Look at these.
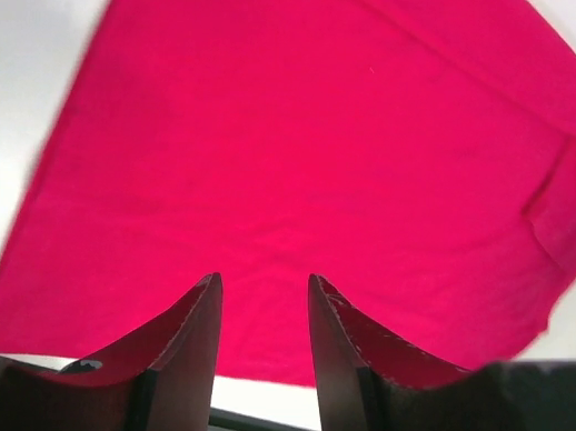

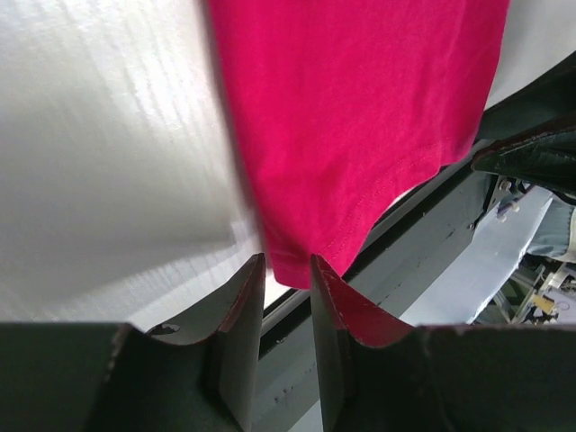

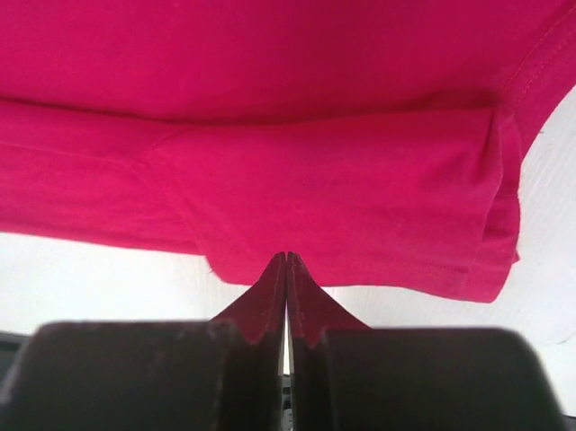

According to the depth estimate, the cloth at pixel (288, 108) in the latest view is 179 millimetres from the camera.
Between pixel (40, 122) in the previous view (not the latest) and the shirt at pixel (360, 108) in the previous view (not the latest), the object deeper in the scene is the shirt at pixel (360, 108) in the previous view (not the latest).
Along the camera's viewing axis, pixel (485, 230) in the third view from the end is 464 millimetres out.
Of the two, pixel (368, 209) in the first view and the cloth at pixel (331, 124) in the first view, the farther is pixel (368, 209) in the first view.
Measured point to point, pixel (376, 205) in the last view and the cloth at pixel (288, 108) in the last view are 75 millimetres apart.
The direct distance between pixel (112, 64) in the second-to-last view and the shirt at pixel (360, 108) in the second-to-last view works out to 100 millimetres.
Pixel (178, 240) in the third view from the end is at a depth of 308 millimetres.
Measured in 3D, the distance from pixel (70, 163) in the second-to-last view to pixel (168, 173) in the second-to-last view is 28 millimetres.
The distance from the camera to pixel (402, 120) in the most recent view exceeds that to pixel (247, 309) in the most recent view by 82 millimetres.
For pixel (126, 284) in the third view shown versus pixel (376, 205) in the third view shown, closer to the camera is pixel (376, 205) in the third view shown.
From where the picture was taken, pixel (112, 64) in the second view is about 86 millimetres away.
